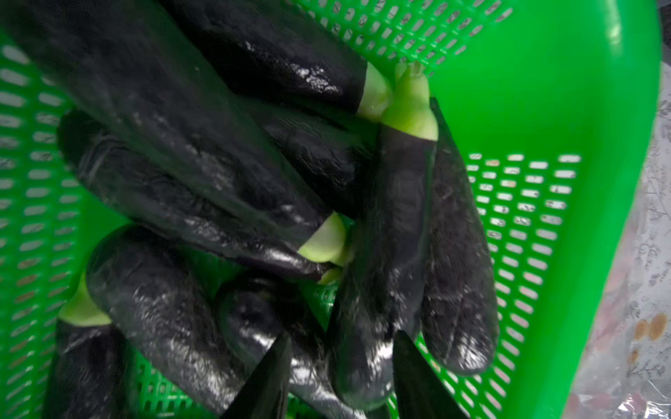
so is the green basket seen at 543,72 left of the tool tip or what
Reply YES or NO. NO.
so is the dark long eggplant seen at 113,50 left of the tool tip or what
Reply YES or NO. YES.
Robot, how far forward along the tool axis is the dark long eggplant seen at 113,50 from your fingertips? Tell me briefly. Approx. 0.018m.
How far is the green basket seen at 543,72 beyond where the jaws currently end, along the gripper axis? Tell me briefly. Roughly 0.060m ahead of the tips.
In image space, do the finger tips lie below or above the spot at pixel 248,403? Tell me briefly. In the photo, the finger tips are above the spot at pixel 248,403.
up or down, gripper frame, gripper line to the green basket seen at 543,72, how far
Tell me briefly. 0.091m up.
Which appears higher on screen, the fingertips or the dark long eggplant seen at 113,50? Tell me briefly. The dark long eggplant seen at 113,50 is higher in the camera image.
